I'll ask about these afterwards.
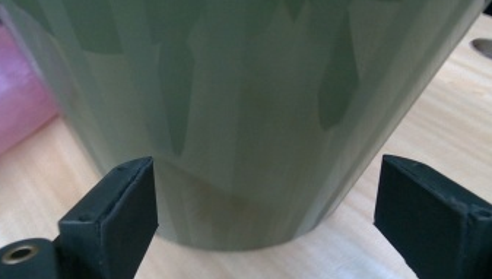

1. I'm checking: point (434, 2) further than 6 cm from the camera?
yes
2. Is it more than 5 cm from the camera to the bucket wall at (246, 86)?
yes
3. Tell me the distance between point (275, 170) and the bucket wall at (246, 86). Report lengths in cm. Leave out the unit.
3.7
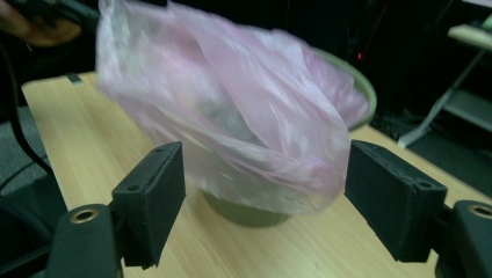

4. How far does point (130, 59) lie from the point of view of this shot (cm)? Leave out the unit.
23.0
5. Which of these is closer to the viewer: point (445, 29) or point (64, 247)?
point (64, 247)
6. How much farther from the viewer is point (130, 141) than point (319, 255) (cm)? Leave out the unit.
10.6
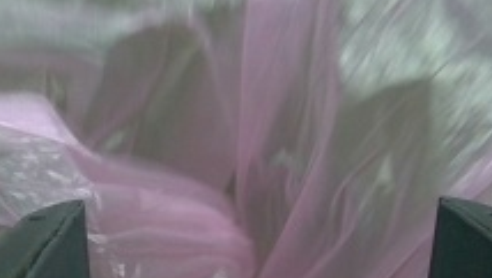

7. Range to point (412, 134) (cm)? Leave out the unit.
10.8
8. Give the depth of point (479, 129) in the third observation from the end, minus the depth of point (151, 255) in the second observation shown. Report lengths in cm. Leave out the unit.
16.8
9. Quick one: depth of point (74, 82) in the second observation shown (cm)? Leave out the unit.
55.4
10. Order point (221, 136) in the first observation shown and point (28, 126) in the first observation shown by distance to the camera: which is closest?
point (221, 136) in the first observation shown
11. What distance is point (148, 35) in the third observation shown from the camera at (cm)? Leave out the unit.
12.2
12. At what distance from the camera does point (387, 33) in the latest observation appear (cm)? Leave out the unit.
10.9
